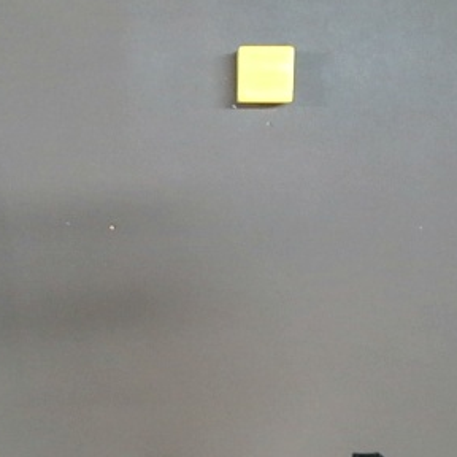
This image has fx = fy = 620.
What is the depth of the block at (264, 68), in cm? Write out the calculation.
Real size: about 5.5 cm
Opposite edges: (264, 45), (264, 107)
Apparent size = 107 - 45 = 62 px
Depth = focal length * real size / apparent size = 620 * 5.5 / 62 = 55.0 cm
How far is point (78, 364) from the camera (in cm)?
66.1
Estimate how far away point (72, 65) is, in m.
0.599
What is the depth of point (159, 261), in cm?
63.6
